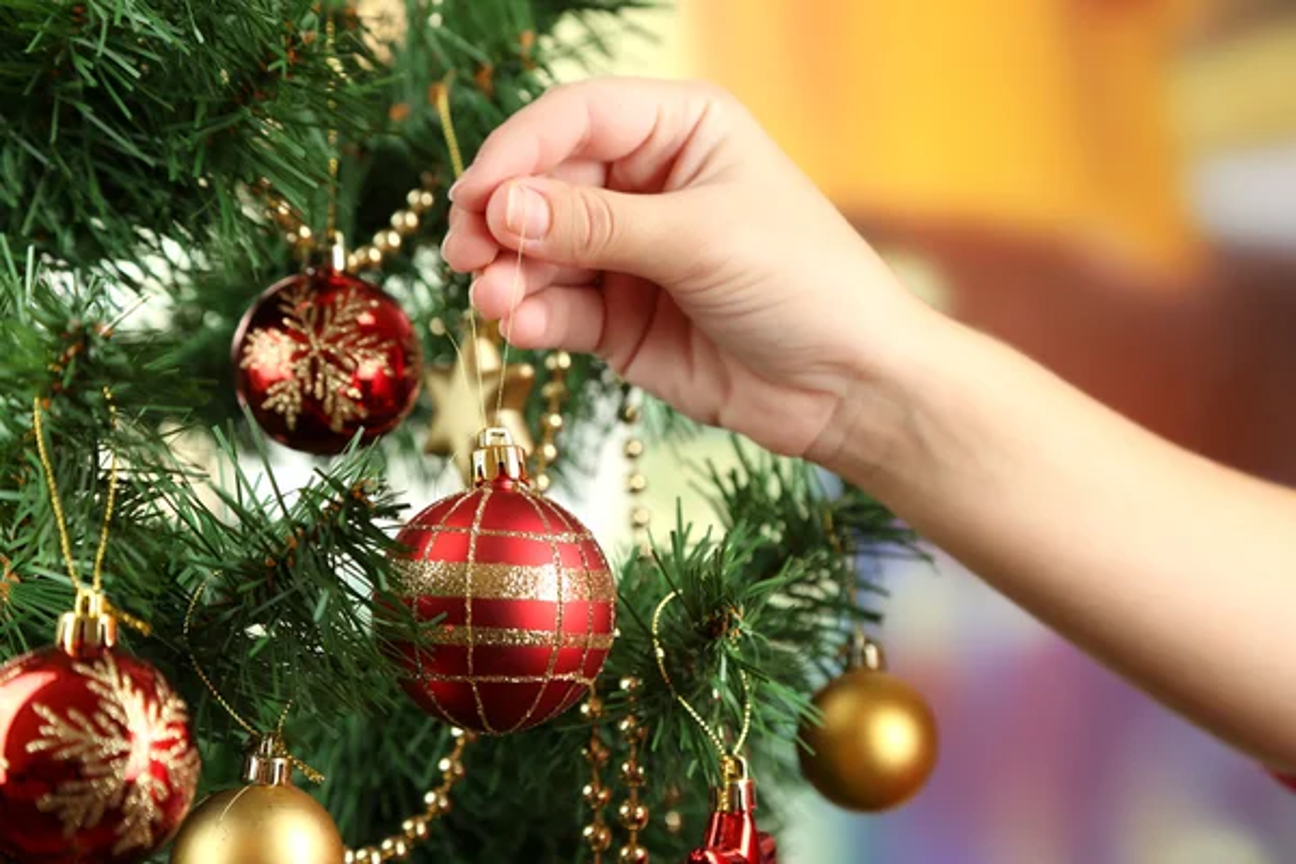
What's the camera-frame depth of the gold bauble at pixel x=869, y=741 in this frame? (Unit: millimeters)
around 625 mm
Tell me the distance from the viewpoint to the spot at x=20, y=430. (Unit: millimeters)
around 475 mm
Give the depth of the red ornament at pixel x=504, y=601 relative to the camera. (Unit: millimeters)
around 504 mm
